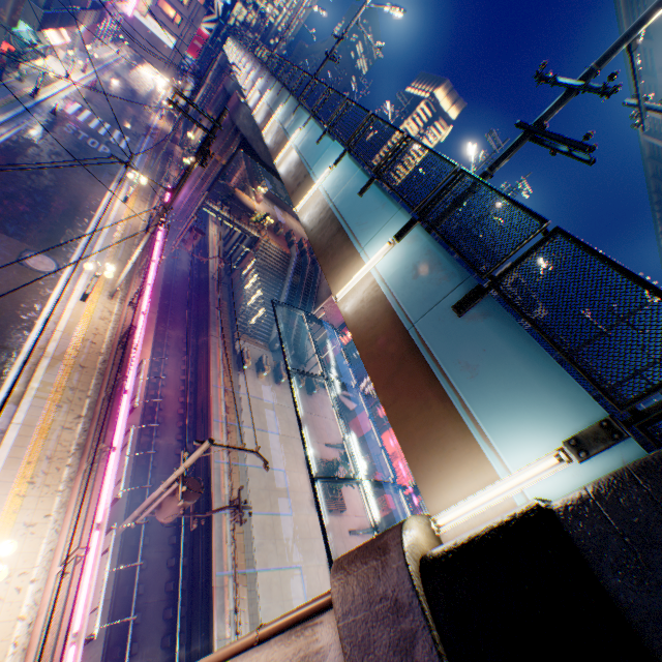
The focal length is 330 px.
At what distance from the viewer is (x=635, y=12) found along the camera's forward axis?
15.2 metres

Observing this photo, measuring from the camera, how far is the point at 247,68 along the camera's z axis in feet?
104

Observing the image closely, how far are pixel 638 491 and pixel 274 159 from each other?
654 inches

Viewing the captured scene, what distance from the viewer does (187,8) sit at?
174 feet

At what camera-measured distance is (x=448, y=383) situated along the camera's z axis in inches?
202

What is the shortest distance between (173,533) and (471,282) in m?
19.8

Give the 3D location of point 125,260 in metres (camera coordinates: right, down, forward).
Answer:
(-11.25, -3.88, 18.14)

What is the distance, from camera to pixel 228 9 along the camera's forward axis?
7356 cm

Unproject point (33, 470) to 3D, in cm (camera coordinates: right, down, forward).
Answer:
(-850, 398, 946)

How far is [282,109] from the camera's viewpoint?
1758cm

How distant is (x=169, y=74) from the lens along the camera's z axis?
57406mm

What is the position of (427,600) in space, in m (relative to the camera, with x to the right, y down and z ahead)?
(1.04, 2.91, 3.57)

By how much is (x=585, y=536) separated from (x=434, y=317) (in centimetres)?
352

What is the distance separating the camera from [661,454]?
2.87m

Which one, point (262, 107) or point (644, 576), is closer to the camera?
point (644, 576)

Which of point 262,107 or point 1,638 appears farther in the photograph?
point 262,107

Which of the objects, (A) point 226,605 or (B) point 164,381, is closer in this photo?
(A) point 226,605

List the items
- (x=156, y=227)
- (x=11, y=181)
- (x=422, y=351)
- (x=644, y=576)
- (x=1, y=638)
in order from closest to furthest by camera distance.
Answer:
(x=644, y=576) → (x=422, y=351) → (x=1, y=638) → (x=156, y=227) → (x=11, y=181)

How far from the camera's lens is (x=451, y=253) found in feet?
195

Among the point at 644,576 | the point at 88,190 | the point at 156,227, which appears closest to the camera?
the point at 644,576

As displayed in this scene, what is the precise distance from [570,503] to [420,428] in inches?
87.8

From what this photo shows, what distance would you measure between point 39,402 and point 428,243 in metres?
12.7

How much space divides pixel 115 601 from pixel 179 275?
26.4 m
